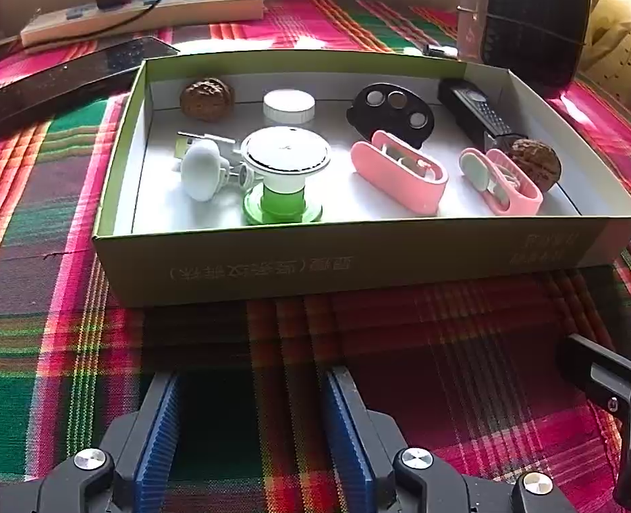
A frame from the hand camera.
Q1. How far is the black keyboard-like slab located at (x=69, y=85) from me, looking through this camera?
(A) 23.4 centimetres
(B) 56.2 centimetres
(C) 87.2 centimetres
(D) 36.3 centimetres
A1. A

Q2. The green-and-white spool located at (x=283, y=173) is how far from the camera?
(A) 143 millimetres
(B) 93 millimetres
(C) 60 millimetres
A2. A

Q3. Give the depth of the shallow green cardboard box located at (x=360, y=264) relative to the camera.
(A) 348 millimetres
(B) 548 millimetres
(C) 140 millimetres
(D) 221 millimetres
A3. C

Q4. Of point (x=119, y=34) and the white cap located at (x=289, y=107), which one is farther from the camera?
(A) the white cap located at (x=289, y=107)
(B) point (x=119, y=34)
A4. B

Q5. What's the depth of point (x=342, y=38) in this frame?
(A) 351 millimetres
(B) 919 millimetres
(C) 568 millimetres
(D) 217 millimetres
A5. A

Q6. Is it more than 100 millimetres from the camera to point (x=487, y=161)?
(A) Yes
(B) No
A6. A

